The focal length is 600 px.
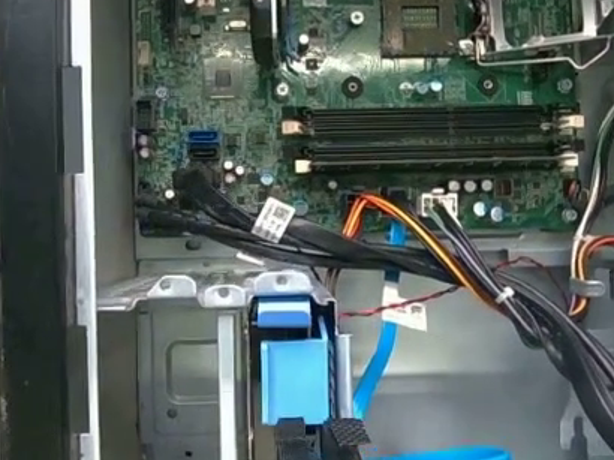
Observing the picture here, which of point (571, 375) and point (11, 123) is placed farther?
point (571, 375)

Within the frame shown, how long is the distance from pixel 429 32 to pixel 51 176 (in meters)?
0.235

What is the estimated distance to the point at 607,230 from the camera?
347 mm

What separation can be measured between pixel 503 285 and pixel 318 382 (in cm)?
13.1

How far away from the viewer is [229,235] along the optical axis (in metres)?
0.269

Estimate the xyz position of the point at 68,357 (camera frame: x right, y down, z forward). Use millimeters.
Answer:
(-69, 37, 170)

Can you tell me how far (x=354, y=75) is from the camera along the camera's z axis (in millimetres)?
329

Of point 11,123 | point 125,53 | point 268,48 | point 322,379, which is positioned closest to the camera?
point 11,123

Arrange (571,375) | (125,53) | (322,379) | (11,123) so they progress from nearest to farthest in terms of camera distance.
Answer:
(11,123), (322,379), (571,375), (125,53)

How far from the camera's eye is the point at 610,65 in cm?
34.4

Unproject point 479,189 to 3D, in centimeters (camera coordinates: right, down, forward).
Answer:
(9.4, -2.2, 32.9)

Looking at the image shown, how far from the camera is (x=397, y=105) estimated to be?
0.330 meters

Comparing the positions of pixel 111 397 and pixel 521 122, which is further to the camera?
pixel 521 122

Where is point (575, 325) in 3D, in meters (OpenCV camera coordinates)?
(0.119, 0.043, 0.270)

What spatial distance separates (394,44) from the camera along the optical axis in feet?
1.081

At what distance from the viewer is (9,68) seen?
0.164 meters

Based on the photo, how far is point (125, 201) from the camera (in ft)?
0.985

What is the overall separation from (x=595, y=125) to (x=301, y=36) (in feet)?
0.575

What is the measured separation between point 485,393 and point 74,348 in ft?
0.843

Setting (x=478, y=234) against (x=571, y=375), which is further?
(x=478, y=234)

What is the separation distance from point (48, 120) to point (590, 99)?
0.301 meters

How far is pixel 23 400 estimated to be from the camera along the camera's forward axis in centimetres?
16.5

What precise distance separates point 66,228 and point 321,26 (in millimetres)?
210
